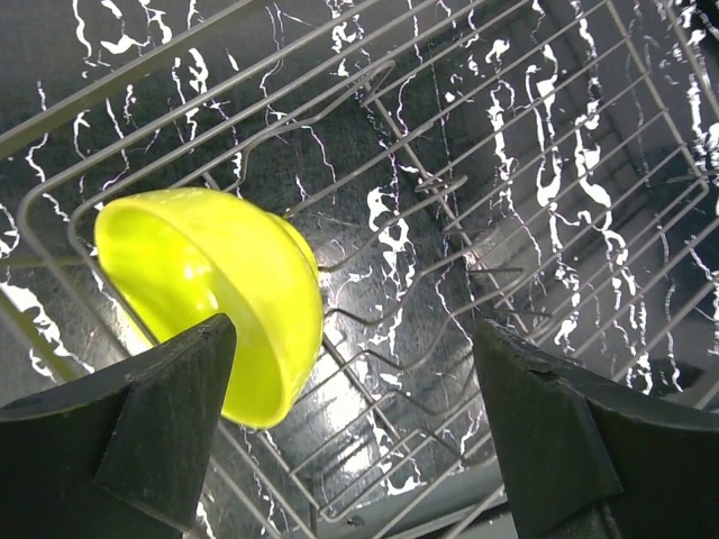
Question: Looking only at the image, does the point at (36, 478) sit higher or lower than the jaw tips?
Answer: The point at (36, 478) is lower in the image.

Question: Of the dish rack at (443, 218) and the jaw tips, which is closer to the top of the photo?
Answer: The dish rack at (443, 218) is nearer the top of the photo than the jaw tips.

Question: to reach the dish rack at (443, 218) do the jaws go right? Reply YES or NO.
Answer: YES

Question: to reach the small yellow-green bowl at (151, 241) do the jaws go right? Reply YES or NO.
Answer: NO

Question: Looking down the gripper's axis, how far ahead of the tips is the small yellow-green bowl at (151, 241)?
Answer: The small yellow-green bowl at (151, 241) is 0.057 m ahead.

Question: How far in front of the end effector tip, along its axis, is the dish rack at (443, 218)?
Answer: 0.140 m from the fingertips.

